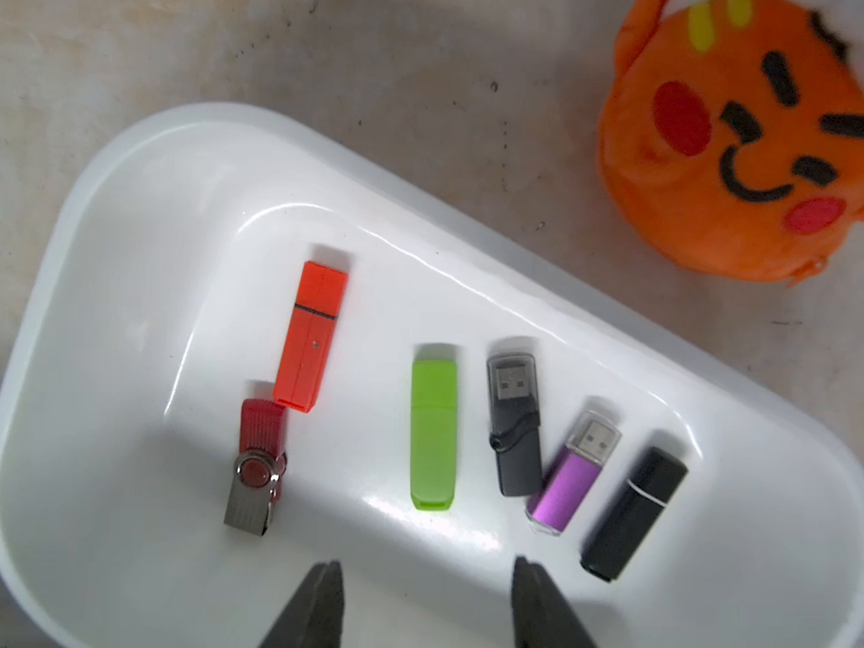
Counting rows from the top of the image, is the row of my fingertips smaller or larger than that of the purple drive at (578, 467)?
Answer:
Larger
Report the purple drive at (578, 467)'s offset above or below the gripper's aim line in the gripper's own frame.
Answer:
Down by 0.039 metres
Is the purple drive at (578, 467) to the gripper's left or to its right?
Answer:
Right
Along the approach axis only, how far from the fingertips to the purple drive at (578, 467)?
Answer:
0.081 metres
